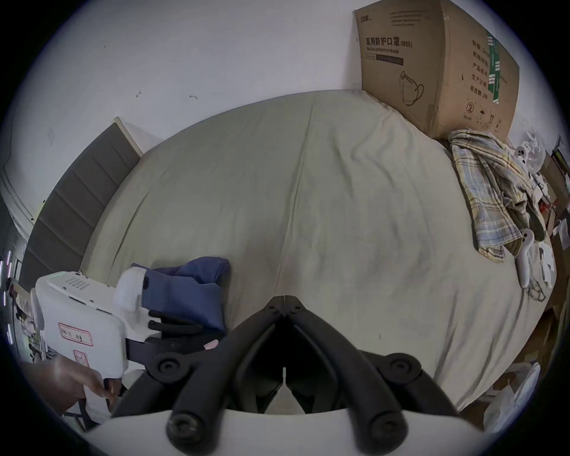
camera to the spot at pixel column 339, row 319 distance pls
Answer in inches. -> Approximately 6.6 inches.
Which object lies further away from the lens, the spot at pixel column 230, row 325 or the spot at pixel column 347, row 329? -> The spot at pixel column 230, row 325.
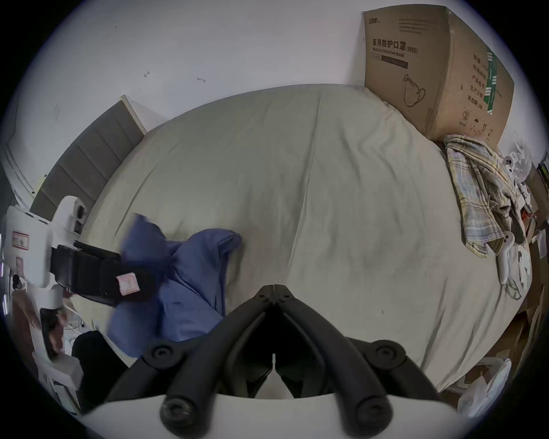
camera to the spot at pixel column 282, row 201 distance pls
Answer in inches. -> Approximately 10.5 inches.
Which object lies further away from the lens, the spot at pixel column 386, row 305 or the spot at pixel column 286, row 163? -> The spot at pixel column 286, row 163.
